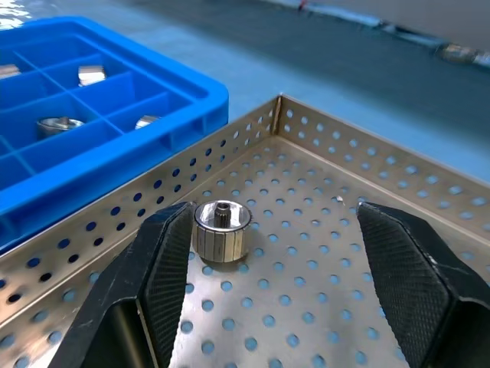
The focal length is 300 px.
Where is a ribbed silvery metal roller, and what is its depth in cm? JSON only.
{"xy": [223, 221], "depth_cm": 16.7}
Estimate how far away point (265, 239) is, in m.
0.189
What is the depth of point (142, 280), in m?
0.062
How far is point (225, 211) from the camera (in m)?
0.170
